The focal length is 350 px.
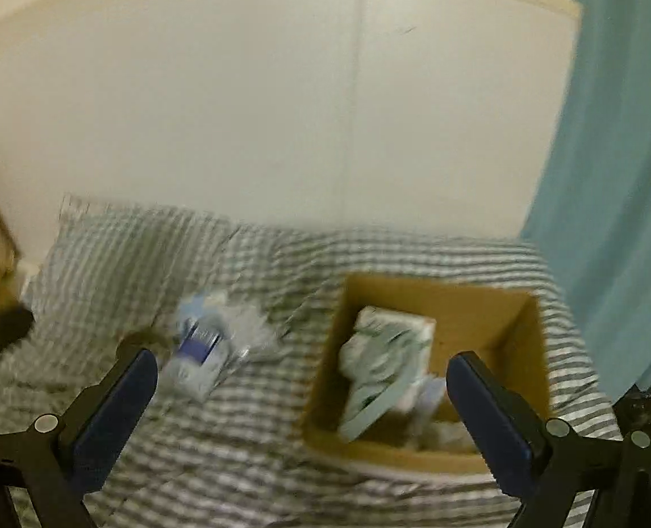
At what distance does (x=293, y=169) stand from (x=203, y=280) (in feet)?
0.695

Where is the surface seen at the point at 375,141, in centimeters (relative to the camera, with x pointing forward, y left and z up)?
(47.5, -7.2, 17.3)

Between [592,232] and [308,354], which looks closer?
[308,354]

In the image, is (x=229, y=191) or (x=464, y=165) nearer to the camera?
(x=464, y=165)

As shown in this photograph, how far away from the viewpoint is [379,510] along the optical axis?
0.272m

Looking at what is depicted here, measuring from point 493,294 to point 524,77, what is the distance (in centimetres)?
31.1

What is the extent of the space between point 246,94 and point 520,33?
399 mm

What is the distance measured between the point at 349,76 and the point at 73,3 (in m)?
0.461

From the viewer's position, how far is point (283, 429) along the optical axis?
345 mm

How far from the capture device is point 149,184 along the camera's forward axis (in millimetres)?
541

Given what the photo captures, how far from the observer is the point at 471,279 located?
472mm

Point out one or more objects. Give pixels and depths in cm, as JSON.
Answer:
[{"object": "pale packet", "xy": [389, 357], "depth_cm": 29.8}, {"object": "open cardboard box", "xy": [491, 306], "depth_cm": 35.6}]

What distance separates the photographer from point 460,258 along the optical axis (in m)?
0.496

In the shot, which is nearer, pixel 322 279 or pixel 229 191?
pixel 322 279

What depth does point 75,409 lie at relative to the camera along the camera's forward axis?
6.5cm

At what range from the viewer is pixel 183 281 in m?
0.479

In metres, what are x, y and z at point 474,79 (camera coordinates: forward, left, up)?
(0.400, -0.208, 0.248)

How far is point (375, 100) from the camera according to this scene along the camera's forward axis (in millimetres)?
436
